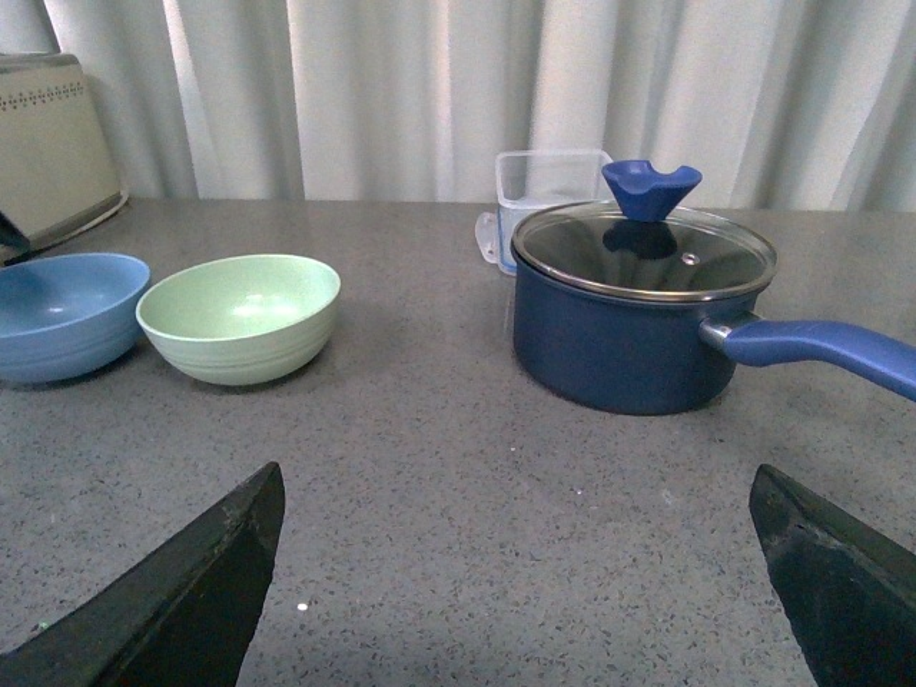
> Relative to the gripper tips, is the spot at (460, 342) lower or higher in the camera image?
Higher.
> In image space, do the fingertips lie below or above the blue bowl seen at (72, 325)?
Below.
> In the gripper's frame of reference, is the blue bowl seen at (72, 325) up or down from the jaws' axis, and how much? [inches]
3.9 in down.
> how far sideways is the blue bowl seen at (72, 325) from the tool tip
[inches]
10.1 in left.
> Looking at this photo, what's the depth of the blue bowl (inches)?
Approximately 14.3 in.
